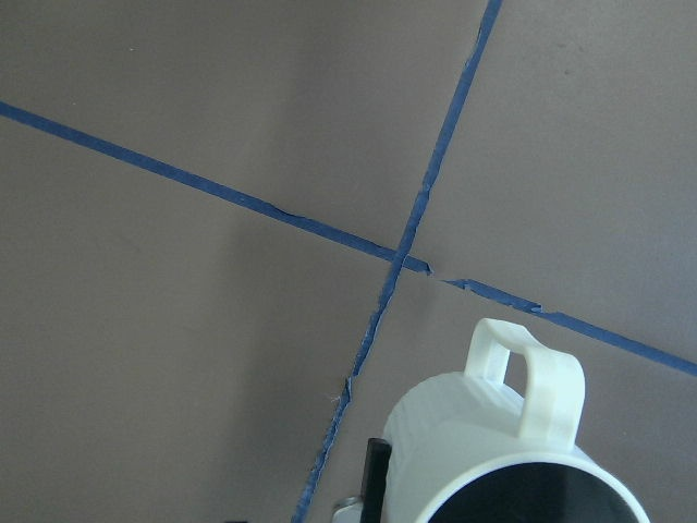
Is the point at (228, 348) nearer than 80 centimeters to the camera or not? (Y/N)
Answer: Y.
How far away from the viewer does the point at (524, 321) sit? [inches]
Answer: 16.4 inches.
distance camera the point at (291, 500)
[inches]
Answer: 16.7 inches.
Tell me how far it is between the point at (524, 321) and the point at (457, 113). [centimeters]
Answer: 17.8 centimeters.
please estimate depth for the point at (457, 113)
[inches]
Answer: 15.9 inches.
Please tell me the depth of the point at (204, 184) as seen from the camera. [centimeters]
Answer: 40.1 centimeters.
